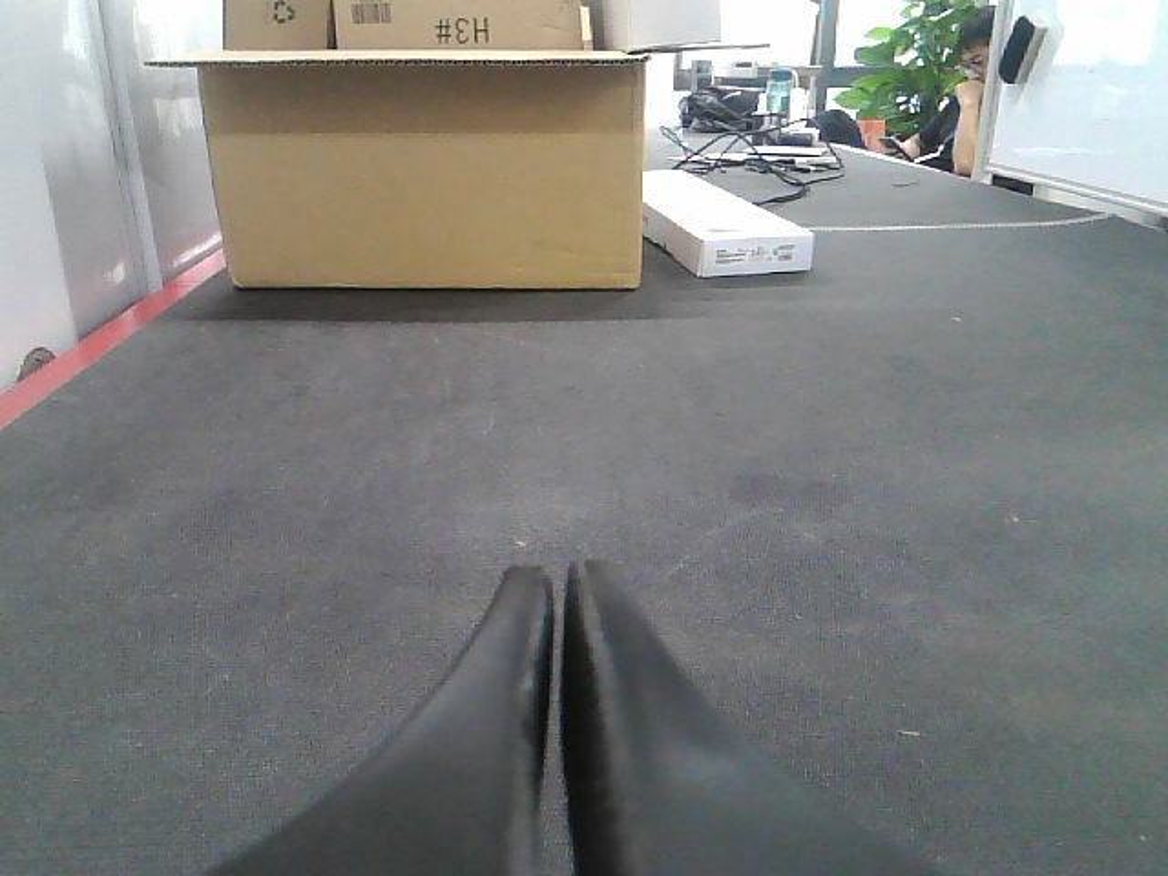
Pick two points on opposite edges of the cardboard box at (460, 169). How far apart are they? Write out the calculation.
Physical span ≈ 44.4 cm
Edges: (212, 169), (641, 169)
Span in the image = 641 - 212 = 429 px
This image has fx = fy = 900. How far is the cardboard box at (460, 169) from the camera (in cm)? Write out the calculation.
Depth = focal length * physical span / span in the image = 900 * 44.4 / 429 = 93.1 cm
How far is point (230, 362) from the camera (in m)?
0.78
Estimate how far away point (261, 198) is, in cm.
95.7
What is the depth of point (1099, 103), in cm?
145.2
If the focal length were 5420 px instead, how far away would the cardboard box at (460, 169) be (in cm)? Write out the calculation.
Depth = focal length * physical span / span in the image = 5420 * 44.4 / 429 = 561.0 cm
